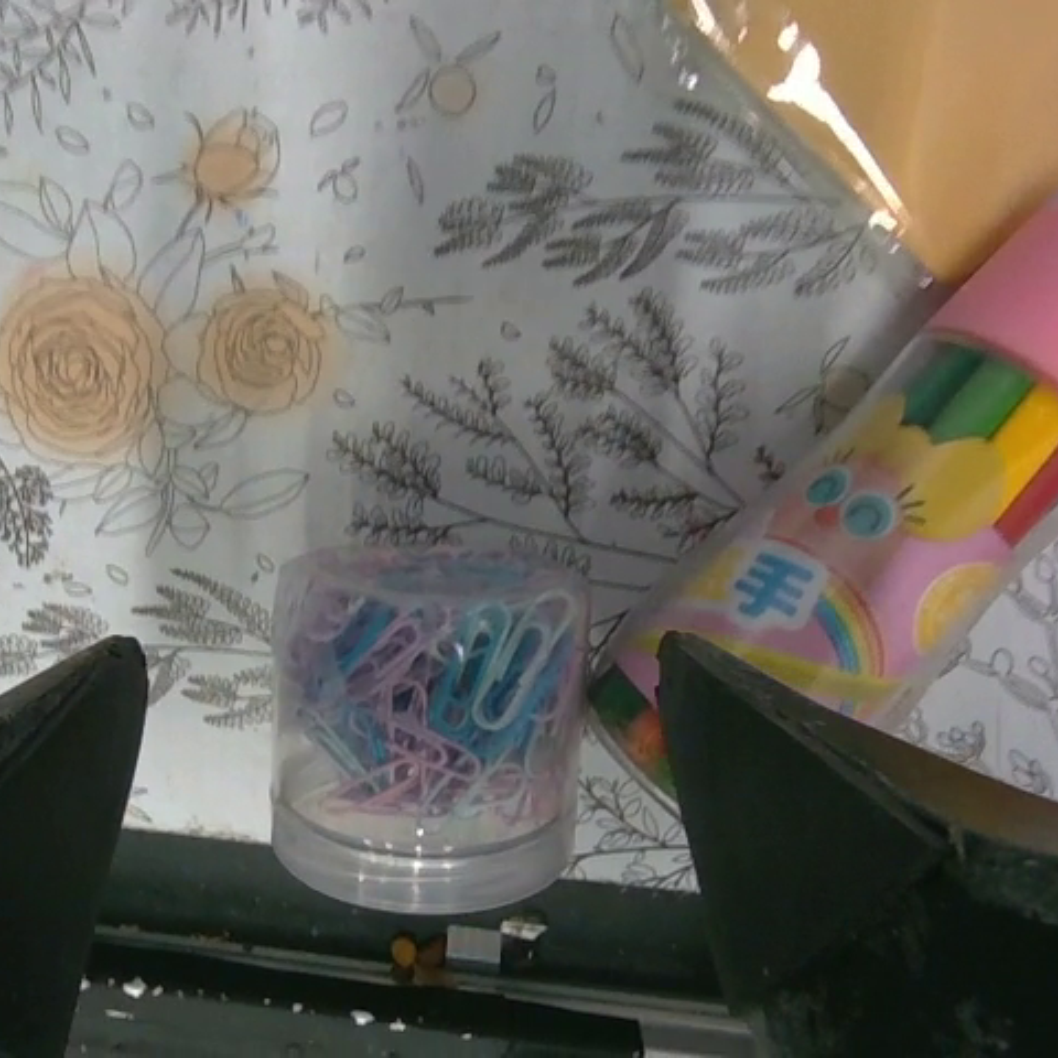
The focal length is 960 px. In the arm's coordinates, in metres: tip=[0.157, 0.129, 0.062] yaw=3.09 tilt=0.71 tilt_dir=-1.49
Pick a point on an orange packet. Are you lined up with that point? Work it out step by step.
Orange packet: pixel (981, 89)
Spot straight below the gripper: (405, 639)
Offset right in the picture ≈ 0.104 m
Offset up in the picture ≈ 0.097 m
Picture right, in the arm's axes = (cos(yaw), sin(yaw)) = (cos(3.09), sin(3.09)) = (-0.999, 0.052)
Picture up, in the arm's axes = (-sin(yaw), cos(yaw)) = (-0.052, -0.999)
Move = offset right × picture right + offset up × picture up = 0.104 × (-0.999, 0.052) + 0.097 × (-0.052, -0.999) = (-0.109, -0.091) m
Goal = tip + move = (0.157, 0.129) + (-0.109, -0.091) = (0.048, 0.038) m
Distance to move = √((-0.109)² + (-0.091)²) = 0.142 m
Lined up (within 0.02 m)? 0.142 ≥ 0.02, so no
